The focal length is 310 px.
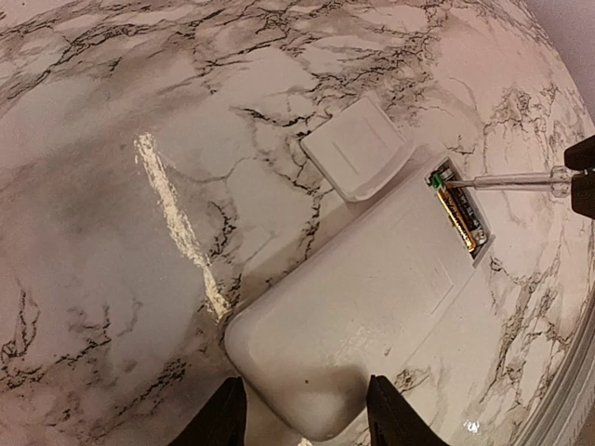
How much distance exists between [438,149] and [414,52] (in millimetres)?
68

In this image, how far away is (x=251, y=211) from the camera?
0.111 metres

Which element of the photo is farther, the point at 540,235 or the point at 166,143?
the point at 540,235

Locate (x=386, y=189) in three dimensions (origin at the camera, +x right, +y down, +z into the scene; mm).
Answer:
(37, -18, 136)

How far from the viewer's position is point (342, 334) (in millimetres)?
95

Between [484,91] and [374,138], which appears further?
[484,91]

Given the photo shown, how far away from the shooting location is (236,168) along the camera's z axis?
11.1cm

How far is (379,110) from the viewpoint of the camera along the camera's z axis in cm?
14.3

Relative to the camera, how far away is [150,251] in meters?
0.095

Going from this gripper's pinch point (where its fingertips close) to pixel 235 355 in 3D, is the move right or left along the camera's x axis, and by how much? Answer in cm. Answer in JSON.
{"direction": "left", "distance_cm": 2.1}

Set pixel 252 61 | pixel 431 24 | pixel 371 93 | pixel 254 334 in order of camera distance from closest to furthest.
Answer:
1. pixel 254 334
2. pixel 252 61
3. pixel 371 93
4. pixel 431 24

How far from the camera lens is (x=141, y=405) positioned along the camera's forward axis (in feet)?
0.275

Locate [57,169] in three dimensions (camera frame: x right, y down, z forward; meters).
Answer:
(-0.087, -0.021, 0.086)

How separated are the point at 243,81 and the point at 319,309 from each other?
0.094 m

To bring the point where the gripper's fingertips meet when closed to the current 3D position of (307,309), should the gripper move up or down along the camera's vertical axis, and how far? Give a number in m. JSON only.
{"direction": "up", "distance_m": 0.029}

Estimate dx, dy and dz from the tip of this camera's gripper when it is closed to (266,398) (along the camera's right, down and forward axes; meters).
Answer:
(-0.012, -0.002, -0.008)

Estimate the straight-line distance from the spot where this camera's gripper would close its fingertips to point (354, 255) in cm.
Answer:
4.8

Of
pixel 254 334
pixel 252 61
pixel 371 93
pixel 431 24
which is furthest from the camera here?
pixel 431 24

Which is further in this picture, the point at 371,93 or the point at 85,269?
the point at 371,93

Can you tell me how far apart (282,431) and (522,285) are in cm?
17.0

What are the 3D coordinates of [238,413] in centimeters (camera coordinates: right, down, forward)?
(-2.0, 5.6, 8.3)

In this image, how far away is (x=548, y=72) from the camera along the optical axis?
28.9 cm

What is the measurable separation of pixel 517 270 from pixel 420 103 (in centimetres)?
12.1

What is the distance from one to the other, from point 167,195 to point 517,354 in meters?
0.213

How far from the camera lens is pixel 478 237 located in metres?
0.140

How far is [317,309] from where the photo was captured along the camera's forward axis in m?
0.093

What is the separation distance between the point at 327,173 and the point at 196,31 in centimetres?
8.7
